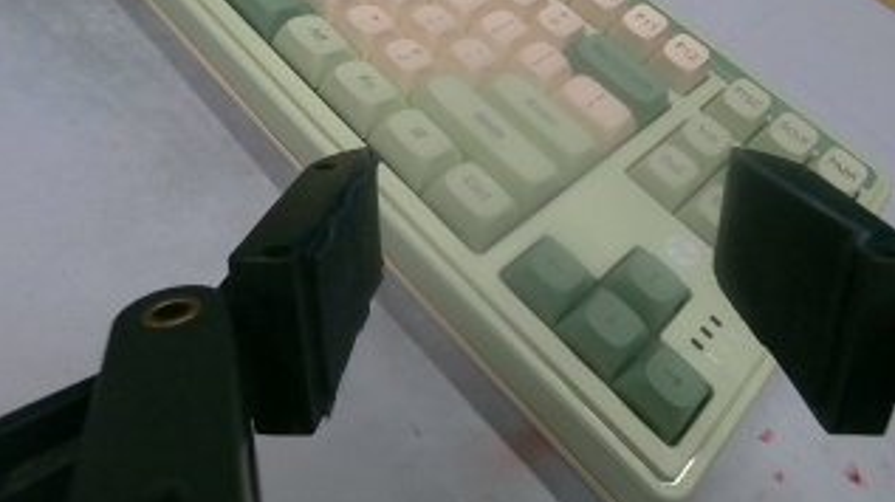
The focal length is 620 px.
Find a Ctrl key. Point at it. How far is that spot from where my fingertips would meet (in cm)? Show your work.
Where the fingertips would meet: pixel (549, 210), depth ≈ 11.2 cm
Ctrl key: pixel (475, 207), depth ≈ 16.1 cm
Forward = object depth − fingertip depth = 16.1 − 11.2 = 4.9 cm
Right of the fingertips ≈ -1.5 cm
Down from the fingertips ≈ 0.2 cm
Total distance = √(forward² + right² + down²) = √(4.9² + (-1.5)² + 0.2²) = 5.1 cm
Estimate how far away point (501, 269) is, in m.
0.159
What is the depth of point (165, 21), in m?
0.210
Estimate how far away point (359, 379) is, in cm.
15.3
